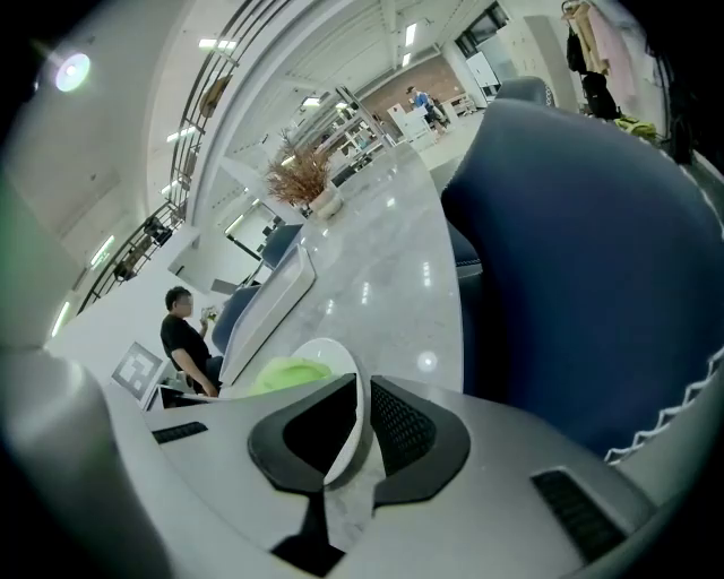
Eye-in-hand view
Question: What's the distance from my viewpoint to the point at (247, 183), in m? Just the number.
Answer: 2.164

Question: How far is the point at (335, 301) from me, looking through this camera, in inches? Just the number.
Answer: 8.9

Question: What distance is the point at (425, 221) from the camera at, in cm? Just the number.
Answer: 19.7

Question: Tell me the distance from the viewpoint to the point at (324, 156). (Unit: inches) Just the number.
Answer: 16.3

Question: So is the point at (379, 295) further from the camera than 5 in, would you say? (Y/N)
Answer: Y.

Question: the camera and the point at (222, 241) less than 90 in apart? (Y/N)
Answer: N.

